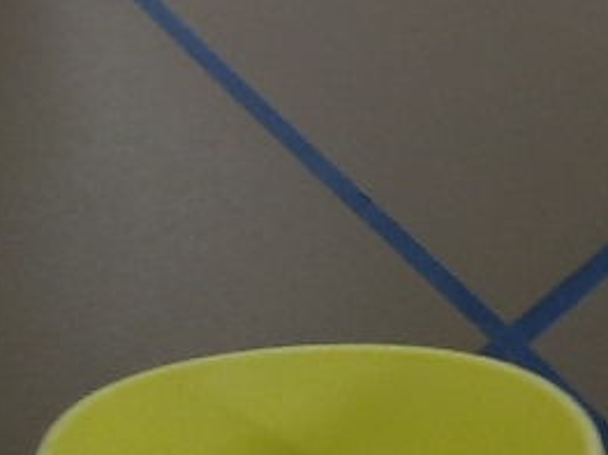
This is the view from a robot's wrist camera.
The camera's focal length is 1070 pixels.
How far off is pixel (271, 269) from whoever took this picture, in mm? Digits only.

430

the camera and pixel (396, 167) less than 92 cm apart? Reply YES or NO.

YES.

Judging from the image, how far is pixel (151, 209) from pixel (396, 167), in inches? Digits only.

4.3

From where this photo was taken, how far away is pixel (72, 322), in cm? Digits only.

40.4

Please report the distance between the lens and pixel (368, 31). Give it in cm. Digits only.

51.4

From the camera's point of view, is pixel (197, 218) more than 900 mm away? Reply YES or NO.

NO.

